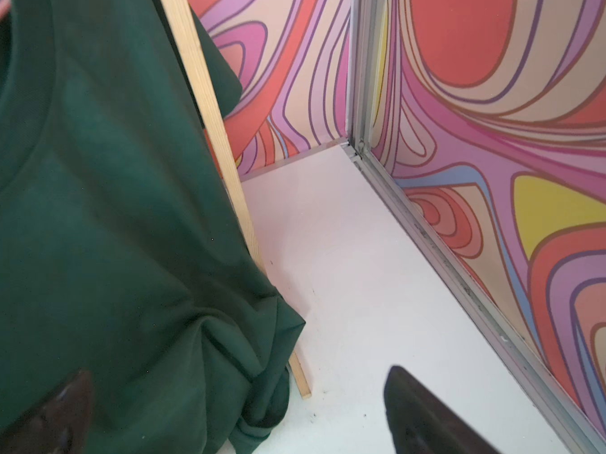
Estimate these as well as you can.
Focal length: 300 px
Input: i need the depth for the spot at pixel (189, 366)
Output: 0.234 meters
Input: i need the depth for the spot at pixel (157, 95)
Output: 0.208 meters
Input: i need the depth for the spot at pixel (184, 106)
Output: 0.230 meters
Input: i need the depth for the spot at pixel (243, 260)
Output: 0.323 meters
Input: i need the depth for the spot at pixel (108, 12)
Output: 0.170 meters
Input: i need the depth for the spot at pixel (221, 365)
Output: 0.300 meters
